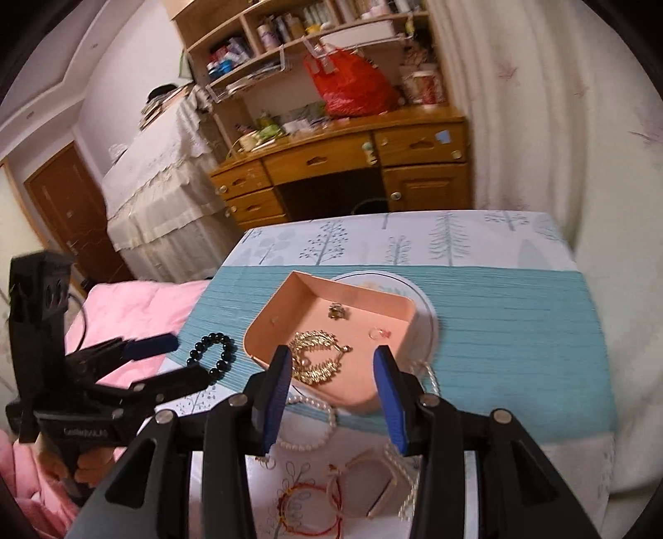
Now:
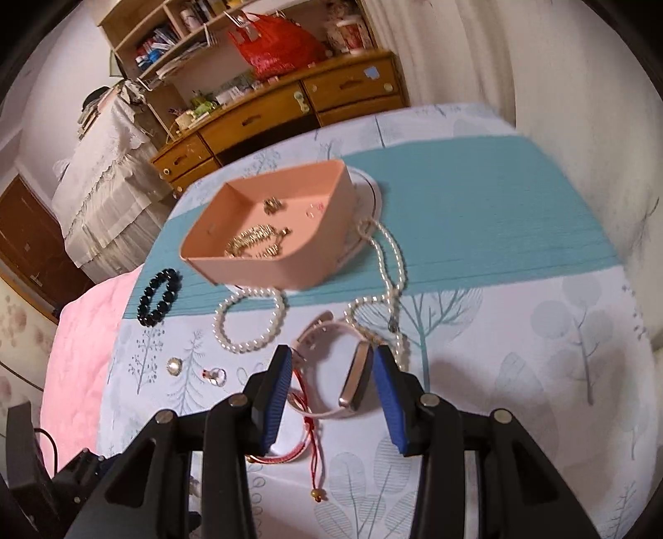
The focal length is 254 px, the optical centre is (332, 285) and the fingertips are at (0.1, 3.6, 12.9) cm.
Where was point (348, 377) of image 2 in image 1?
[378, 500]
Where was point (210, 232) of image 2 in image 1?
[273, 322]
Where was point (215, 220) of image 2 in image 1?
[279, 310]
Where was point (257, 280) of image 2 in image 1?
[315, 393]
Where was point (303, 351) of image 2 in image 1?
[347, 472]
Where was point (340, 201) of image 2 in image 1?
[402, 336]
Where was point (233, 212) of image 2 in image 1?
[296, 302]
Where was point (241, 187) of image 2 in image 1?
[308, 282]
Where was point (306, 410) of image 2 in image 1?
[339, 508]
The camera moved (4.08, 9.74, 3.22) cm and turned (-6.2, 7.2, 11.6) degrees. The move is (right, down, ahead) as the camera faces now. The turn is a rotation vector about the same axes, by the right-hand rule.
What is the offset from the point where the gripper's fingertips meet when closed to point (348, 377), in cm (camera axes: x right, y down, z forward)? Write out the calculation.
Same point in image 1: (378, 500)
Lens distortion: too large to triangulate
Depth by eye ≈ 13.8 cm
Right of the camera ≈ 0.9 cm
Down from the camera ≈ 5.2 cm
From the fingertips = (right, down, depth) − fingertips = (0.9, 5.2, 13.8) − (0.1, 3.6, 12.9) = (0.8, 1.6, 0.9) cm
Between the fingers? maybe
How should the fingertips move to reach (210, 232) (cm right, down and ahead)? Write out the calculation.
Same point in image 1: (273, 322)
Lens distortion: too large to triangulate
Depth by eye ≈ 28.2 cm
Right of the camera ≈ -15.0 cm
Down from the camera ≈ -6.5 cm
From the fingertips = (right, down, depth) − fingertips = (-15.0, -6.5, 28.2) − (0.1, 3.6, 12.9) = (-15.1, -10.1, 15.3) cm
Between the fingers? no
